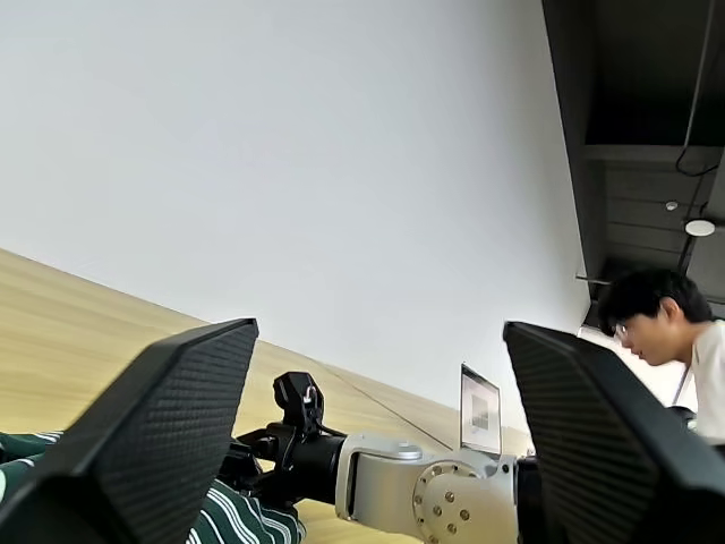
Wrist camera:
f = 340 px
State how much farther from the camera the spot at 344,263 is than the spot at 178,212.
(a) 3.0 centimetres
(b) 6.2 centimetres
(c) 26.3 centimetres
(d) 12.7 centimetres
c

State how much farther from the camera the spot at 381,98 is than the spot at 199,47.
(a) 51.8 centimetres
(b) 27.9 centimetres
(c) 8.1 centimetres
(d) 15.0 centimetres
b

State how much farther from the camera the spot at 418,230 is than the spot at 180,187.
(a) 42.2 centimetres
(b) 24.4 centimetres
a

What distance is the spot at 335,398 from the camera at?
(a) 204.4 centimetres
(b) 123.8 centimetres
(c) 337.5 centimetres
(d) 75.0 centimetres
d

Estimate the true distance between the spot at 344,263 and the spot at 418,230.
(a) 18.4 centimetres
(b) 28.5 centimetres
b

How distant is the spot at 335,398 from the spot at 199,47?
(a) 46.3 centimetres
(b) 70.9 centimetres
b

